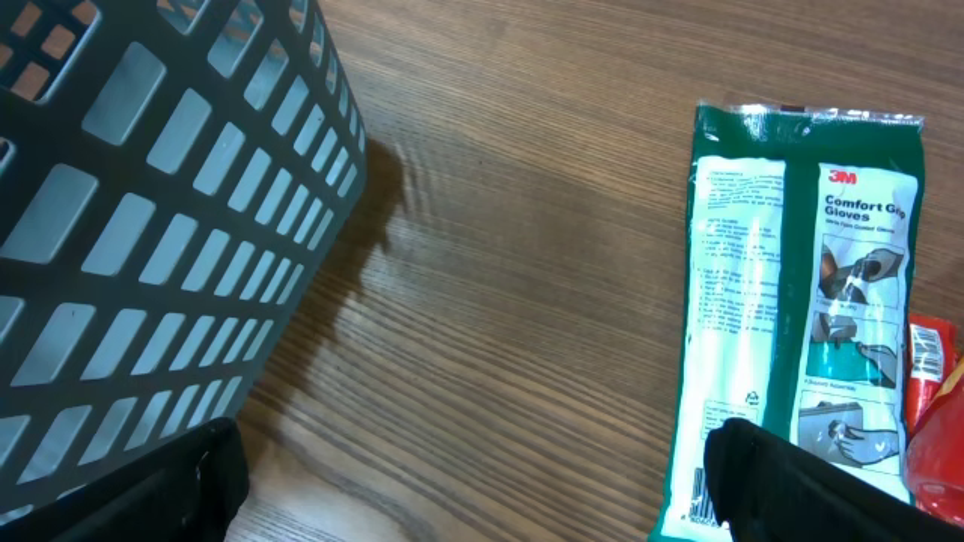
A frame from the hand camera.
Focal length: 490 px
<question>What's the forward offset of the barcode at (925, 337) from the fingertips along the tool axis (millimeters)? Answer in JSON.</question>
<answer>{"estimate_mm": 174}</answer>
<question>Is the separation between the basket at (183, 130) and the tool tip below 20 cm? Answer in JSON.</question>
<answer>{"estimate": true}</answer>
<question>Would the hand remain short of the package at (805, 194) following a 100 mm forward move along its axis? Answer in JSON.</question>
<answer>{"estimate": true}</answer>
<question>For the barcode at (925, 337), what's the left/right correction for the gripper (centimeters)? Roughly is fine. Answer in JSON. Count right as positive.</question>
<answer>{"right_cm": 27}</answer>
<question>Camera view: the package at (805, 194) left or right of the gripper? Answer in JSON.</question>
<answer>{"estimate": "right"}</answer>
